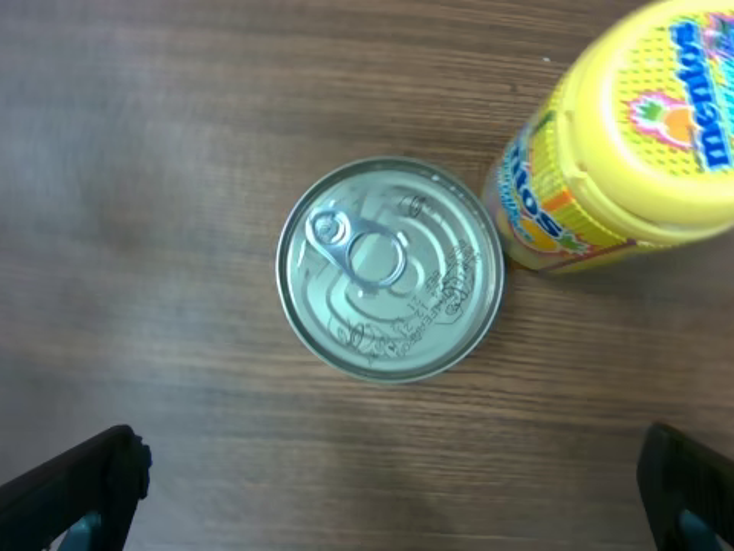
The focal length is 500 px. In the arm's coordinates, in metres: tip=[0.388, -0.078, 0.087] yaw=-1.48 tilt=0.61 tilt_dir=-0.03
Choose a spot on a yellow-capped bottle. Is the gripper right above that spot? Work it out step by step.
Yellow-capped bottle: pixel (675, 135)
Spot straight below the gripper: (367, 400)
Offset right in the image ~ 0.064 m
Offset up in the image ~ 0.067 m
Image right, in the arm's axes = (cos(yaw), sin(yaw)) = (cos(-1.48), sin(-1.48)) = (0.091, -0.996)
Image up, in the arm's axes = (-sin(yaw), cos(yaw)) = (0.996, 0.091)
Move = offset right * image right + offset up * image up = 0.064 * (0.091, -0.996) + 0.067 * (0.996, 0.091) = (0.073, -0.058) m
New position = tip + move = (0.388, -0.078) + (0.073, -0.058) = (0.461, -0.136) m
Length of the move = sqrt(0.073**2 + (-0.058)**2) = 0.093 m
Lined up (within 0.02 m)? 0.093 >= 0.02, so no
